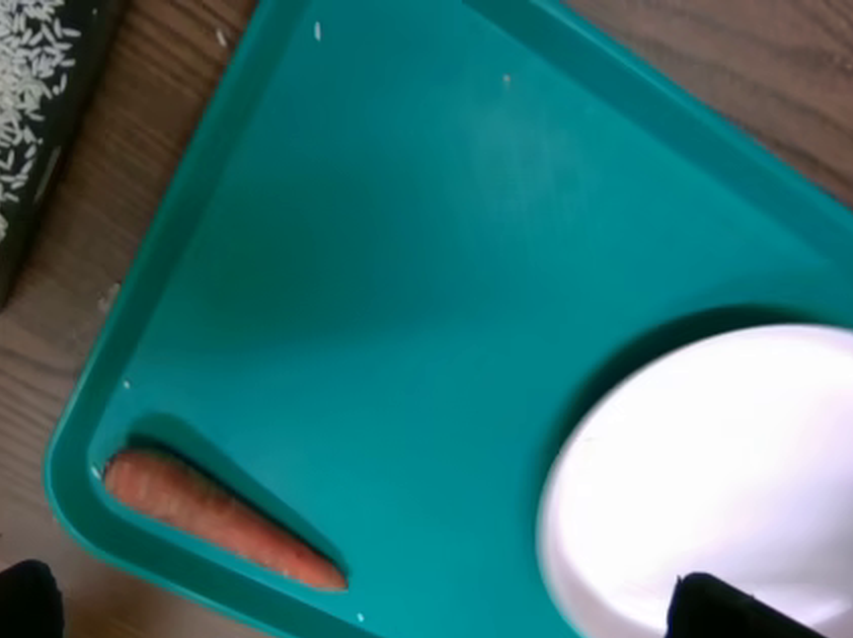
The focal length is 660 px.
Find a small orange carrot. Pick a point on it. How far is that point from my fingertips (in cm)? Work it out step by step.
Where the fingertips would meet: pixel (360, 599), depth ≈ 9.5 cm
Small orange carrot: pixel (154, 483), depth ≈ 28.3 cm
Forward = object depth - fingertip depth = 28.3 - 9.5 = 18.8 cm
Right of the fingertips ≈ -9.0 cm
Down from the fingertips ≈ 1.7 cm
Total distance = √(forward² + right² + down²) = √(18.8² + (-9.0)² + 1.7²) = 20.9 cm
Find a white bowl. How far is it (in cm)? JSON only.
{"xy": [777, 464], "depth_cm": 31.6}
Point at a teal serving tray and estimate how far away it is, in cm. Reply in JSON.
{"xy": [471, 219], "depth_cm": 27.2}
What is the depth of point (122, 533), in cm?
31.6
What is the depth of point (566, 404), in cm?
30.3
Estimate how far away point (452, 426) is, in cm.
30.6
